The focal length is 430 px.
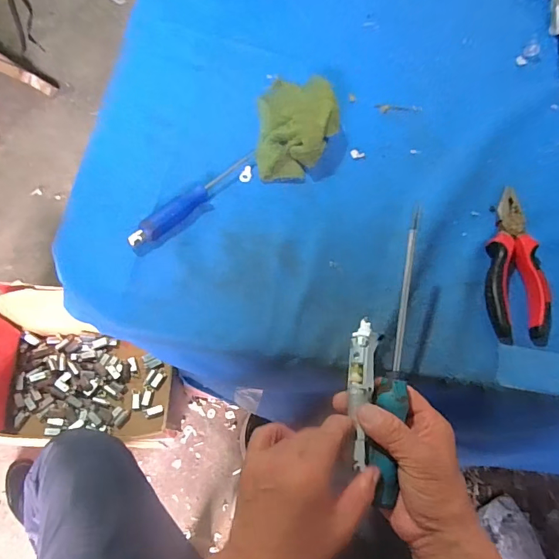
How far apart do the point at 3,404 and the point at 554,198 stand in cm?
99.4

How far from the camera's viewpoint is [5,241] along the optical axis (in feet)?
3.574

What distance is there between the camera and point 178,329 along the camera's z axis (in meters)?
0.387

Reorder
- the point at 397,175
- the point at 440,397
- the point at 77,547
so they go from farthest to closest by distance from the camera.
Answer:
the point at 440,397
the point at 397,175
the point at 77,547

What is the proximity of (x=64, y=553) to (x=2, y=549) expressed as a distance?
557 millimetres

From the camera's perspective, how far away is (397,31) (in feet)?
2.008

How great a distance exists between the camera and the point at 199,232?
43.8 cm

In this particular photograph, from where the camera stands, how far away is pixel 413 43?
1.985 ft

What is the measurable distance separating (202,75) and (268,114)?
99 mm

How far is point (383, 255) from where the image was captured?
1.453ft

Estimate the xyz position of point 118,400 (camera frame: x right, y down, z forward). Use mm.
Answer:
(-366, 275, 925)

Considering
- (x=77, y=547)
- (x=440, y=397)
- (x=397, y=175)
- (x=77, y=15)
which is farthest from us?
(x=77, y=15)

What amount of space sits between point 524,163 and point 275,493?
464mm

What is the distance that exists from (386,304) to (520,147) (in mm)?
278

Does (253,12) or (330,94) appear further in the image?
(253,12)

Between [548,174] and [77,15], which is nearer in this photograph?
[548,174]

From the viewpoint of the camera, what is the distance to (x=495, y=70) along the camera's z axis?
0.592 meters

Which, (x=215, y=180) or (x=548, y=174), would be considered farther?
(x=548, y=174)

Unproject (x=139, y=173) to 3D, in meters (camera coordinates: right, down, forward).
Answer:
(-0.148, -0.106, 0.466)

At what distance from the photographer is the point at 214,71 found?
538mm

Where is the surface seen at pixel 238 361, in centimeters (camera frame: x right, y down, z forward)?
(-3.9, 7.8, 39.2)

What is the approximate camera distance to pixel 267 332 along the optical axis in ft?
1.277

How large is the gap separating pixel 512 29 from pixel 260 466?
630 millimetres
